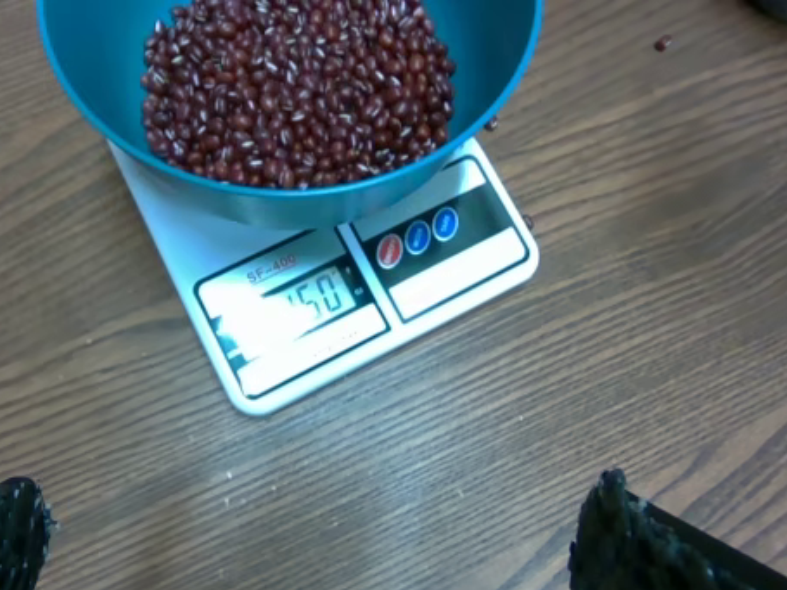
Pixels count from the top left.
Left of the end effector or right of it, where's the blue bowl near <95, 32>?
Answer:
Left.
Gripper-frame vertical error to the blue bowl near <95, 32>?
Answer:
Up 3.0 in.
How far past the fingertips, in the pointing direction, is the blue bowl near <95, 32>?
Answer:
6.5 in.
